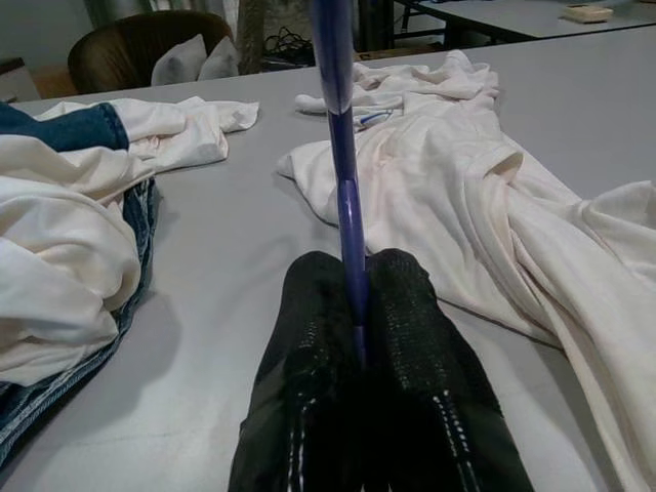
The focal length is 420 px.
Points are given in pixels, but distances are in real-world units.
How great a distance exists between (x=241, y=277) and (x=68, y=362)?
0.097 m

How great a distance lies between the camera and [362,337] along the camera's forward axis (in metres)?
0.079

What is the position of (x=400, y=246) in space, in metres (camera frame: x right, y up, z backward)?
(0.043, 0.001, -0.245)

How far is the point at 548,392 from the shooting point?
16.7 cm

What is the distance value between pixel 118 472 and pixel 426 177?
227 mm

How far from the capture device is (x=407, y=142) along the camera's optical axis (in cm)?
31.2

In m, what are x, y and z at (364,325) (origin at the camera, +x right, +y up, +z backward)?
(0.007, -0.015, -0.081)

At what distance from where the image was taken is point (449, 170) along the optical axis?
25.4 centimetres

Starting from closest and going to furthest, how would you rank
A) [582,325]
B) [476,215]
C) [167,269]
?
[582,325], [476,215], [167,269]

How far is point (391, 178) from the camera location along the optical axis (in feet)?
0.942

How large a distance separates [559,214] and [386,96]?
0.933ft

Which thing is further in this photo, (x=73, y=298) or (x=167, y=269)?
(x=167, y=269)

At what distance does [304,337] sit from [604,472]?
0.454 ft

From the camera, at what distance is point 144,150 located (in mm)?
432

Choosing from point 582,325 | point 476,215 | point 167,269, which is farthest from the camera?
point 167,269

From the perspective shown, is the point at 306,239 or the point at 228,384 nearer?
the point at 228,384

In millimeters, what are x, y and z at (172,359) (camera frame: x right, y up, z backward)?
(-77, -55, -206)

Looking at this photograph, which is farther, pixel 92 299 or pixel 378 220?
pixel 378 220

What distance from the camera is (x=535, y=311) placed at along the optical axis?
0.186m

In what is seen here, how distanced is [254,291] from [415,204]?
11.5cm

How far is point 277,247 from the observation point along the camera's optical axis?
276 mm

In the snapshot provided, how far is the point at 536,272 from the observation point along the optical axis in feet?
0.622

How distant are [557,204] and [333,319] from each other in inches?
9.01
